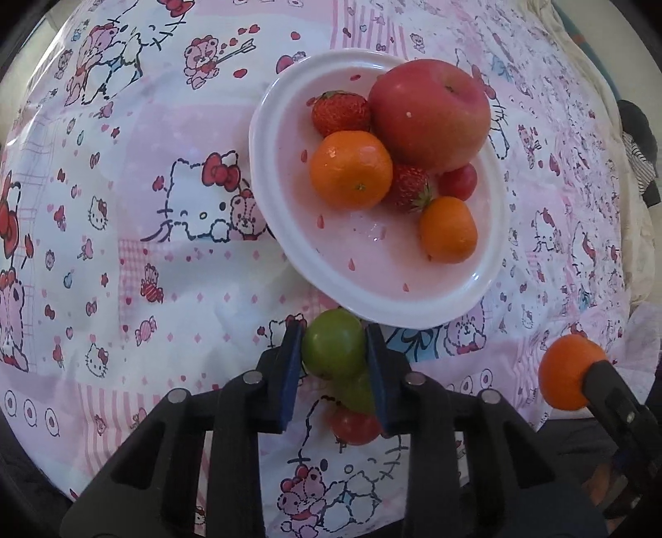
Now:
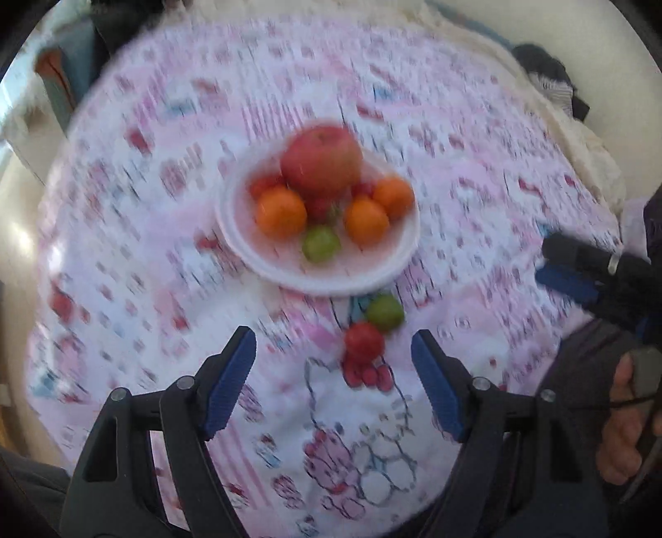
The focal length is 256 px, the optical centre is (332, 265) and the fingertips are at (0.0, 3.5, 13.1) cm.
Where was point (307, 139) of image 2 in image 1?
[426, 74]
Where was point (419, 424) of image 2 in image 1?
[400, 470]
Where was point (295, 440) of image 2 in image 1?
[275, 477]
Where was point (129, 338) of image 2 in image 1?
[79, 294]
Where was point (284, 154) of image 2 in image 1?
[381, 78]
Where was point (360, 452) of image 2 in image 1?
[335, 488]
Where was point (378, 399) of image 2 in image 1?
[375, 443]
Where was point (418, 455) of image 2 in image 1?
[385, 495]
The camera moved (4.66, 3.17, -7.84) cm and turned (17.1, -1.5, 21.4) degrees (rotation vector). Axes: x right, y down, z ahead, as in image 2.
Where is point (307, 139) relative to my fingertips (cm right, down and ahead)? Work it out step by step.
Same point in image 1: (426, 74)
Lens distortion: too large to triangulate
Depth: about 21.1 cm
Right of the camera: about -2.2 cm
Down from the camera: about -11.4 cm
Offset = (right, down, depth) - fingertips = (-2.2, -11.4, 21.1) - (0.0, 3.5, 13.1) = (-2.2, -14.9, 8.0) cm
Between the fingers? no
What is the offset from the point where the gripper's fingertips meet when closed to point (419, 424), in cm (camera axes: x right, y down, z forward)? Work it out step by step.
Same point in image 1: (400, 470)
Lens distortion: too large to triangulate
Depth: about 17.1 cm
Right of the camera: about 7.1 cm
Down from the camera: about 13.0 cm
Offset = (right, down, depth) - fingertips = (7.1, 13.0, 17.1) - (0.0, 3.5, 13.1) = (7.1, 9.5, 4.0) cm
Between the fingers? no
